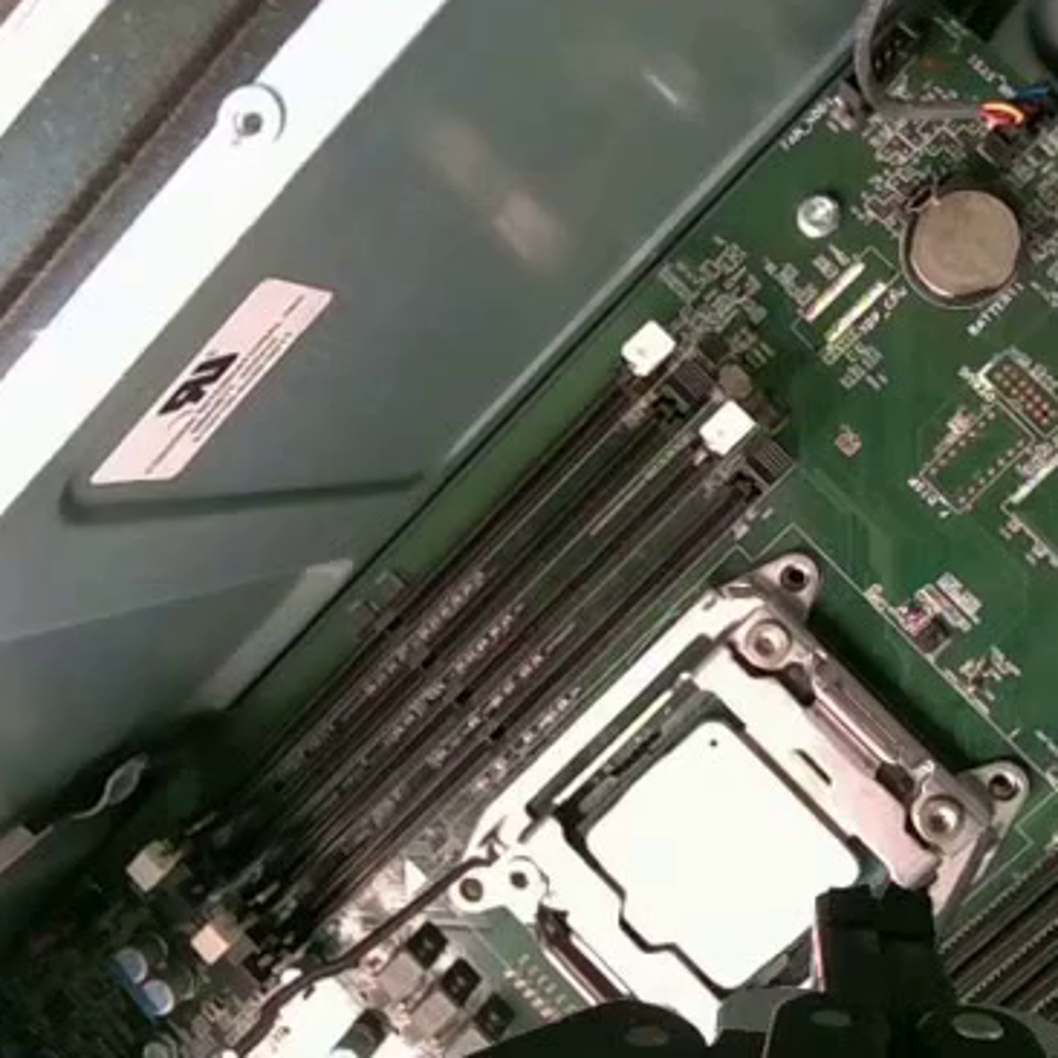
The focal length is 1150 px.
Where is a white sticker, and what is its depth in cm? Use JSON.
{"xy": [273, 316], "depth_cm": 12.2}
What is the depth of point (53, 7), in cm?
26.2
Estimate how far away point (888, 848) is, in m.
0.213
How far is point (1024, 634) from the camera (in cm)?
21.4
